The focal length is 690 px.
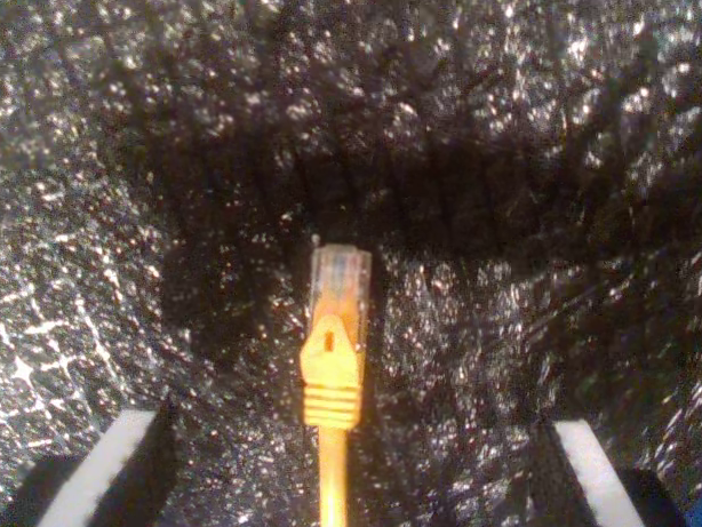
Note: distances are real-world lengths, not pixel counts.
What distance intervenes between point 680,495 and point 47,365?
158 millimetres

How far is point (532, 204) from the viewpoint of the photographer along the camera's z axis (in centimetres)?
14.4

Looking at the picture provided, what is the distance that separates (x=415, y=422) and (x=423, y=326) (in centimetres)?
2.6

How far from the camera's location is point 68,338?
15.2 centimetres

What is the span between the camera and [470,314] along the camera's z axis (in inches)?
6.08

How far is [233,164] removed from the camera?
138 mm

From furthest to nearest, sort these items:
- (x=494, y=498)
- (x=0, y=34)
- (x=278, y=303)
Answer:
1. (x=494, y=498)
2. (x=278, y=303)
3. (x=0, y=34)

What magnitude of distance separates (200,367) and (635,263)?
0.098 m

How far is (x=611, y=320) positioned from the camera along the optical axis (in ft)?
0.513

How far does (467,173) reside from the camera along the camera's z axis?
0.140 metres

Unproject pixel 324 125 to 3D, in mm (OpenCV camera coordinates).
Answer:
(-5, -27, 136)

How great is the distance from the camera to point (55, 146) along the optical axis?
13.6cm

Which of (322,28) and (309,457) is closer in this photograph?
(322,28)

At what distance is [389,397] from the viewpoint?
0.163 metres

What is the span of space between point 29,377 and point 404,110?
100mm

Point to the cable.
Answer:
(334,376)

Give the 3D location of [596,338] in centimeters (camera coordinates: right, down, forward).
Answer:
(5.5, 1.7, 15.8)

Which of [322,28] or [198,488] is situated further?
[198,488]
